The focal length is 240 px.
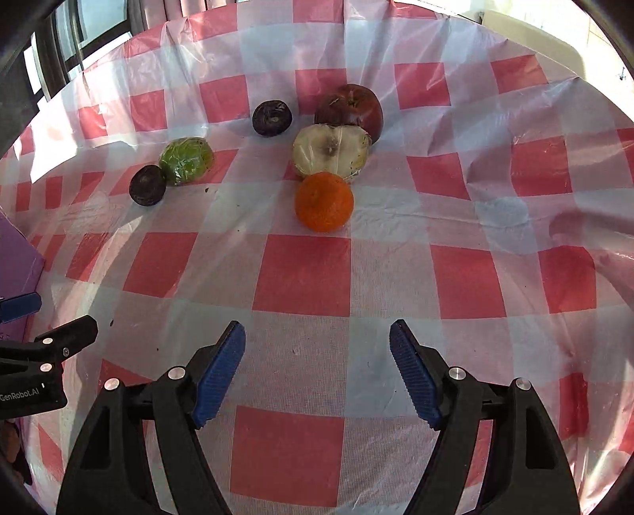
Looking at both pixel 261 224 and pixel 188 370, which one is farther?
pixel 261 224

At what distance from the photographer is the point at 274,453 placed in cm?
9.6

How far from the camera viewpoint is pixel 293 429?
104 millimetres

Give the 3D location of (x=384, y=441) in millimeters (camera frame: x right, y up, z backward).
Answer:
(34, -92, -98)

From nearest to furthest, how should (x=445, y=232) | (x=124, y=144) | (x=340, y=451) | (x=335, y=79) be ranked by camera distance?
(x=340, y=451) → (x=445, y=232) → (x=335, y=79) → (x=124, y=144)

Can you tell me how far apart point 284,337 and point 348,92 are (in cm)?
20.5

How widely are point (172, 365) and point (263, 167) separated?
17.6 cm

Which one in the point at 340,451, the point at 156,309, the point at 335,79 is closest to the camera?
the point at 340,451

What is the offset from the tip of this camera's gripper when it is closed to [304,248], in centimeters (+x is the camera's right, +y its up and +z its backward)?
(-1.0, 4.6, -3.1)

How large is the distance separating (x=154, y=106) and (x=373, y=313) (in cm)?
32.9

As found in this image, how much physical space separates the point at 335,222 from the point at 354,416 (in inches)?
4.41

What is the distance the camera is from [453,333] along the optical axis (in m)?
0.128

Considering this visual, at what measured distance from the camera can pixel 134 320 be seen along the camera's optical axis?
132mm

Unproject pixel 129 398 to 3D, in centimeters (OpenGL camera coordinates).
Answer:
(-6.6, -4.8, -5.6)

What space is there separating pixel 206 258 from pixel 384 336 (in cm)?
12.5

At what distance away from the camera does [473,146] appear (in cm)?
17.7

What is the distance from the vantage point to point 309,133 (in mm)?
181

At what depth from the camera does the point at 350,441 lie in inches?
3.93

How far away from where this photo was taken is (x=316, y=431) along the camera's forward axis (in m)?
0.103

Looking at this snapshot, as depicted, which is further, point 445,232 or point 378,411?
point 445,232

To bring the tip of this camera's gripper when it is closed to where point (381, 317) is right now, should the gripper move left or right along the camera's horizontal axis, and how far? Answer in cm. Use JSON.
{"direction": "right", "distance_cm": 3.5}

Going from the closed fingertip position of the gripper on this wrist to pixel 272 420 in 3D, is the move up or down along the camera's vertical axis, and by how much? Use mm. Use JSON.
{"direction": "down", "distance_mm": 45}

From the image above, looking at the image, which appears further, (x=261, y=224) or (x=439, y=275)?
(x=261, y=224)

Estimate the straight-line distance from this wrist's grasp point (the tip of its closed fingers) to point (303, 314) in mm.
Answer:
14

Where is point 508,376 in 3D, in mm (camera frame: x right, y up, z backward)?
(123, -73, -109)

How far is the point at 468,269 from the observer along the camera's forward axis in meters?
0.151

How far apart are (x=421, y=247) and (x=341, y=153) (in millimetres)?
91
